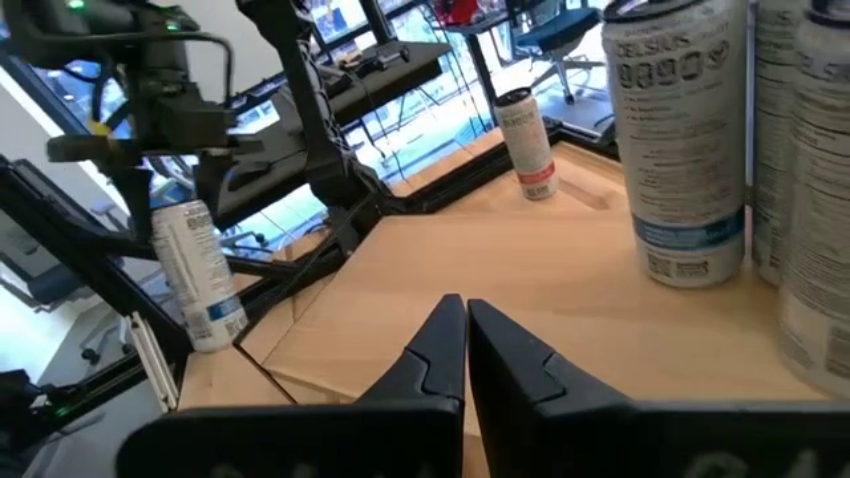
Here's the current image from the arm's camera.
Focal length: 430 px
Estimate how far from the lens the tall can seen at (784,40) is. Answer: 15.8 cm
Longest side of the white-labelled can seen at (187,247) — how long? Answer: 15.5 cm
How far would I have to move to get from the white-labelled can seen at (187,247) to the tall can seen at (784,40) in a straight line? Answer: 46.5 cm
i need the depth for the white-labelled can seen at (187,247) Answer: 42.4 cm
